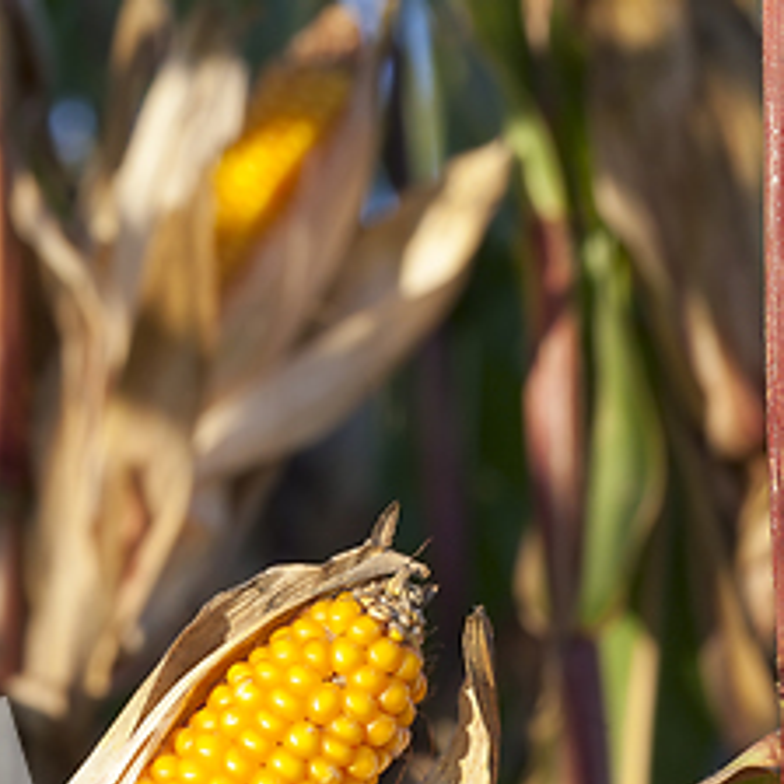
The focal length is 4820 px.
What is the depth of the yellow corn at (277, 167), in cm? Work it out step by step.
Edges: (345, 68), (219, 274)
True size ≈ 7.5 cm
Size in pixels = √((345 - 219)² + (274 - 68)²) = 241 px
Depth = focal length · true size / size in pixels = 4820 · 7.5 / 241 = 150.0 cm
